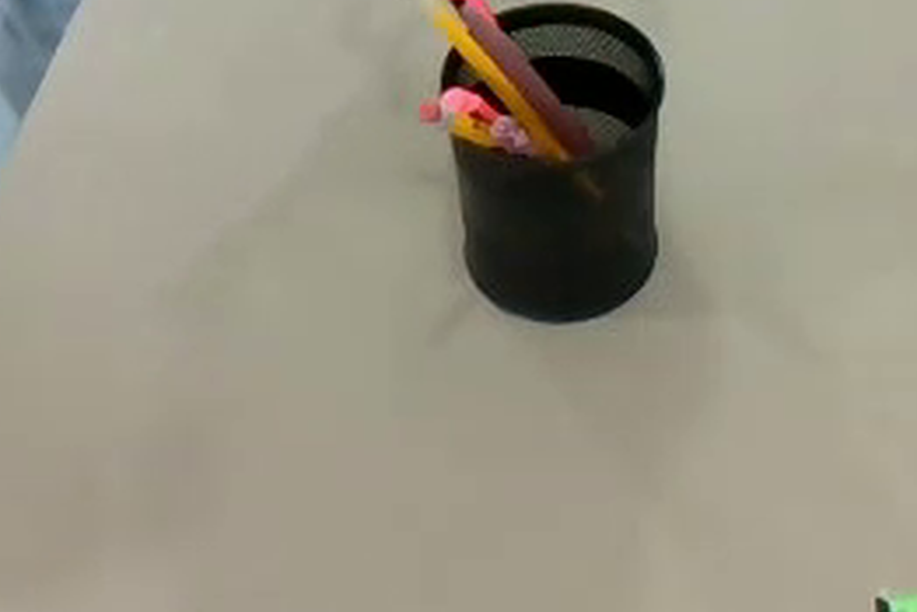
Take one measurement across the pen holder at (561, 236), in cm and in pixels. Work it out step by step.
Real span ≈ 12.5 cm
Opposite edges: (549, 320), (562, 6)
Span in pixels = sqrt((562 - 549)^2 + (320 - 6)^2) = 314 px
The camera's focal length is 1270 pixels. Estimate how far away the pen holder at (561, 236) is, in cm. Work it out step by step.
Distance = focal length * real span / span in pixels = 1270 * 12.5 / 314 = 50.6 cm
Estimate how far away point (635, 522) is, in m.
0.465
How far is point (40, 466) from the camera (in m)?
0.497
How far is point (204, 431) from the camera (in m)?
0.501
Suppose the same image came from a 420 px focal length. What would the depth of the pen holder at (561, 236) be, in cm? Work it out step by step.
Distance = focal length * real span / span in pixels = 420 * 12.5 / 314 = 16.7 cm
